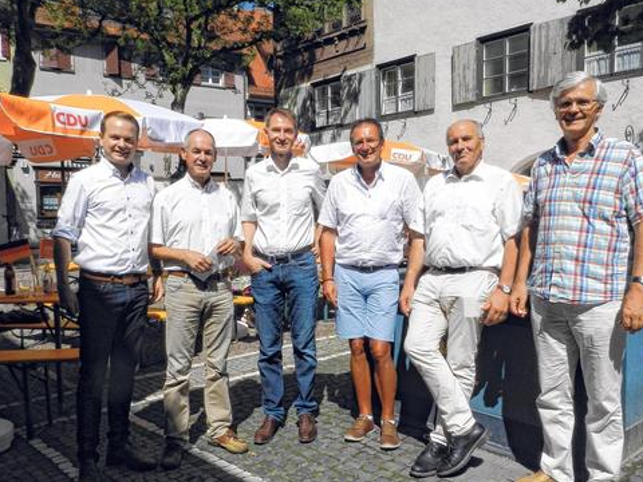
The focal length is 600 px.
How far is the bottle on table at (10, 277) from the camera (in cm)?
648.0
